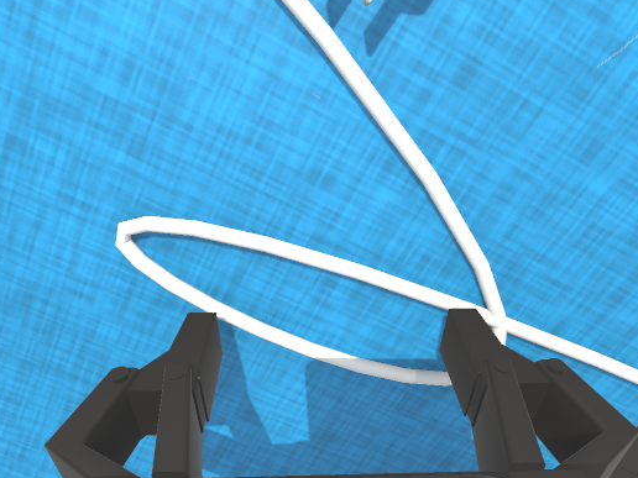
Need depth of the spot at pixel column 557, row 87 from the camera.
around 11.9 centimeters

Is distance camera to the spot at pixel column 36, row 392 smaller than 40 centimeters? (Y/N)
Y

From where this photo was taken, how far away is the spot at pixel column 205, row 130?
around 12.3 centimeters

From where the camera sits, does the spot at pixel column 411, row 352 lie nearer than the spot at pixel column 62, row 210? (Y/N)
N

